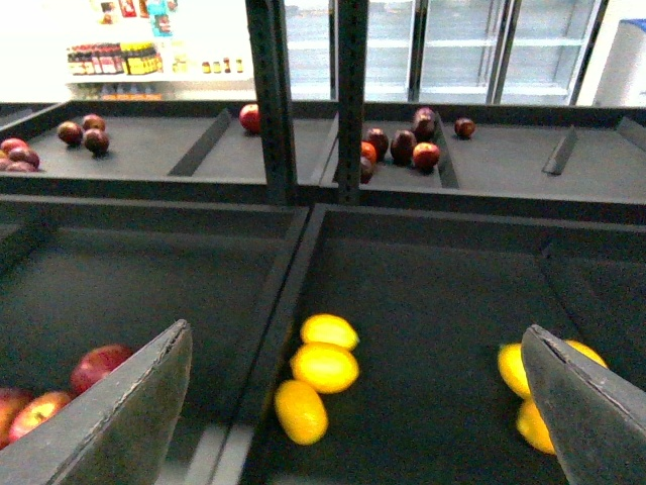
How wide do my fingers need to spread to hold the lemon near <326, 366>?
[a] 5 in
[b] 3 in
b
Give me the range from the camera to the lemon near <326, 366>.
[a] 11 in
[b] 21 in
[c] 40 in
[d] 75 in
b
